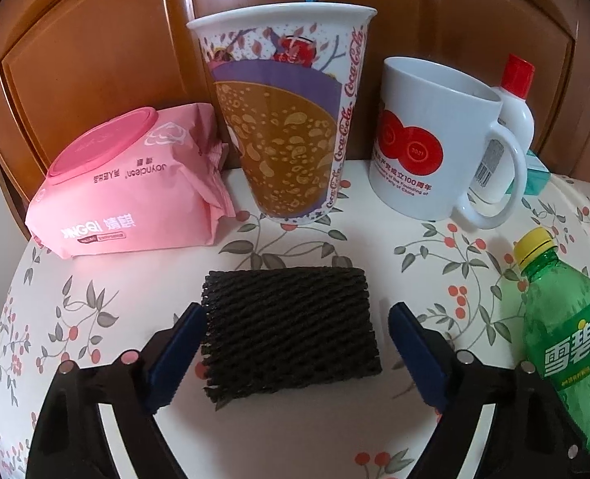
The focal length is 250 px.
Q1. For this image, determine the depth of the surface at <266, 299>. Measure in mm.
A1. 118 mm

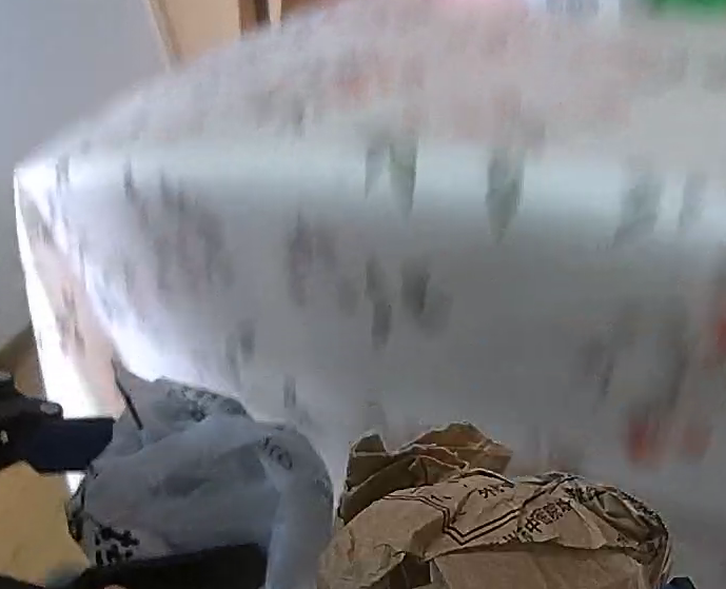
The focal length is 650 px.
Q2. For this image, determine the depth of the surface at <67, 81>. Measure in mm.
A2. 1837 mm

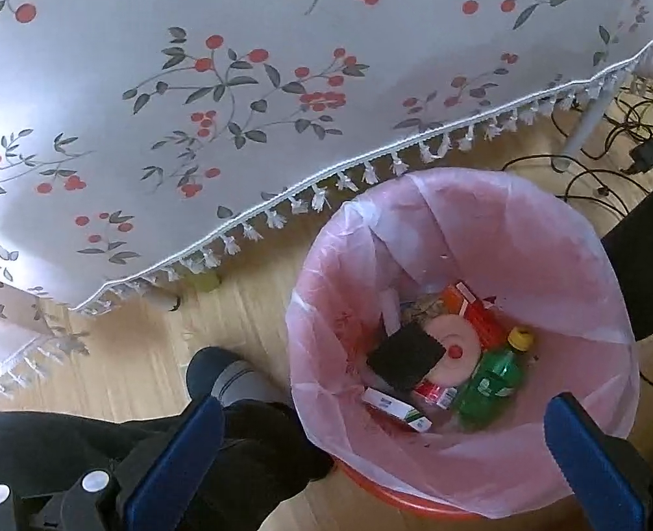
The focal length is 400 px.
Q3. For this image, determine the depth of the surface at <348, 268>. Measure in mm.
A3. 370 mm

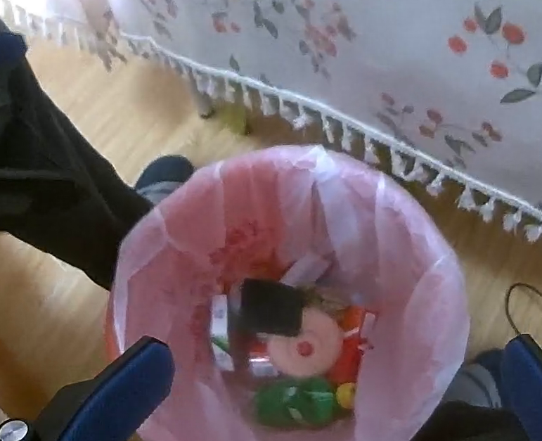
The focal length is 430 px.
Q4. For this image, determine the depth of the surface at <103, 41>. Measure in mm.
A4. 512 mm

